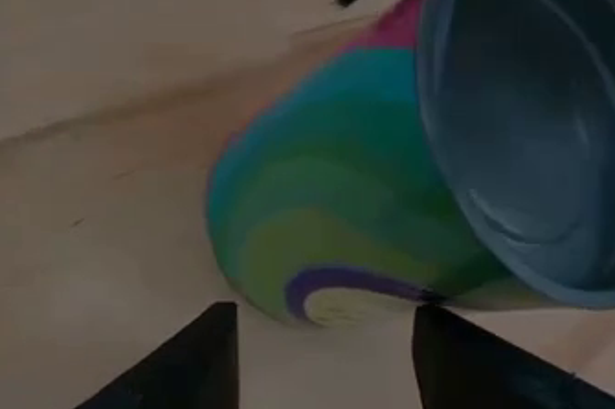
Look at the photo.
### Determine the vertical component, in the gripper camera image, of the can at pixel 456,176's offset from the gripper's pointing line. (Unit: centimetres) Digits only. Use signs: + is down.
-3.4

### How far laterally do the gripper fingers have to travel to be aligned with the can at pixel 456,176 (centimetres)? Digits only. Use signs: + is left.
-1.5

